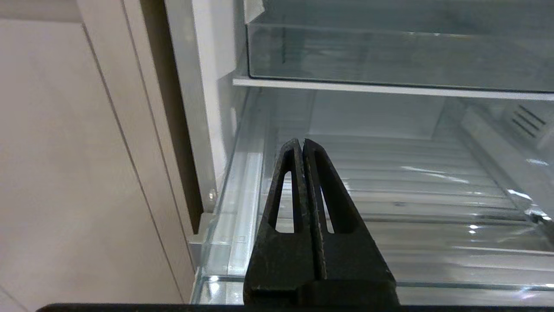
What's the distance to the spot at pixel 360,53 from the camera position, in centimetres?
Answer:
31.4
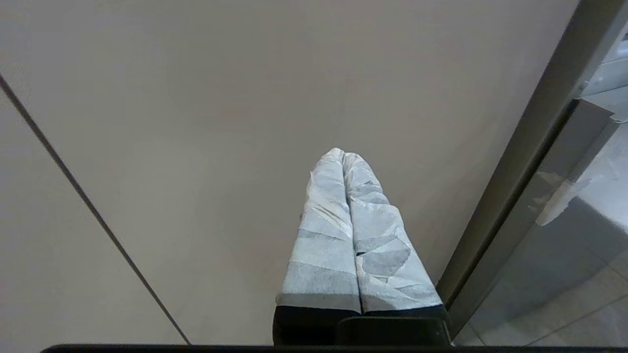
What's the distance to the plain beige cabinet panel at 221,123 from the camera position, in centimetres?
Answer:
27.6
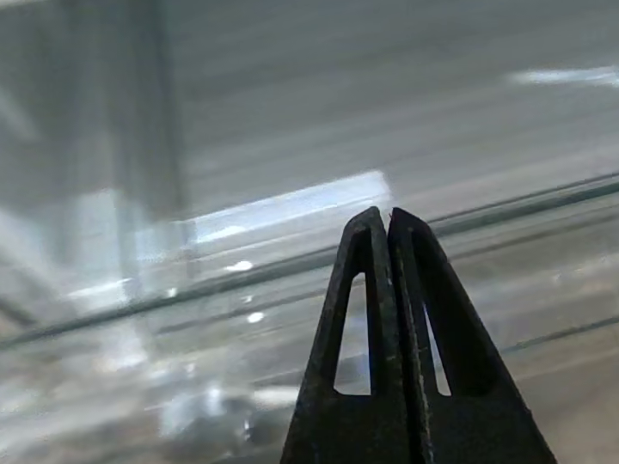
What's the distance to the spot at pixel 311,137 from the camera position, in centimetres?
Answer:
34.2
